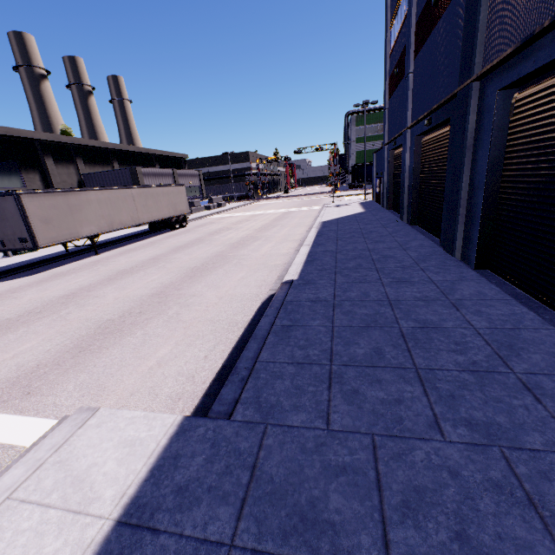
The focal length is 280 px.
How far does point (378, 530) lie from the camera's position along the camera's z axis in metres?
2.31

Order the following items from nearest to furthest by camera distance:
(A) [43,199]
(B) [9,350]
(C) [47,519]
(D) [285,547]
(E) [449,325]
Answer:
(D) [285,547] < (C) [47,519] < (E) [449,325] < (B) [9,350] < (A) [43,199]

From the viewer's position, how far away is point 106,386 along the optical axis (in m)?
4.93

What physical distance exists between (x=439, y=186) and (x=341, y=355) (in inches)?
411

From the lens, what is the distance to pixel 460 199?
845 centimetres

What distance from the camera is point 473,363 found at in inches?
162

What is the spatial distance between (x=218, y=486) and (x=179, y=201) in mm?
26480

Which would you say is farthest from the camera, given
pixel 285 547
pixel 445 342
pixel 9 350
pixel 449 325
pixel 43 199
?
pixel 43 199

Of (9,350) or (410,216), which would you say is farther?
(410,216)

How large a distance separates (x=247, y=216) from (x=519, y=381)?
29650 millimetres

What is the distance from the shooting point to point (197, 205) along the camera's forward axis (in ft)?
137

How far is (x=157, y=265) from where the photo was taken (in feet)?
43.3

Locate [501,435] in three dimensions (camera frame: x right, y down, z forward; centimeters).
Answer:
(242, 171, 300)

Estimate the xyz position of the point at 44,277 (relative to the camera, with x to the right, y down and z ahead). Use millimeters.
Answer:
(-11196, -21, 13344)

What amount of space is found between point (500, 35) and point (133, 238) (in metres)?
23.9

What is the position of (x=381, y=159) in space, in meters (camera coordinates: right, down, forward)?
(9.59, -10.87, 25.67)

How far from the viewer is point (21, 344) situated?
6805mm

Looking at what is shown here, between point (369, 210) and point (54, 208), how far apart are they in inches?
838

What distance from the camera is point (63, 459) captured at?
3279 millimetres

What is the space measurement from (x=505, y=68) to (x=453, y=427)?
7852 mm

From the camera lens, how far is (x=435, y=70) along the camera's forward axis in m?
10.7

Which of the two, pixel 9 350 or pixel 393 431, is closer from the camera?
pixel 393 431

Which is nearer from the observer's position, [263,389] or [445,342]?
[263,389]
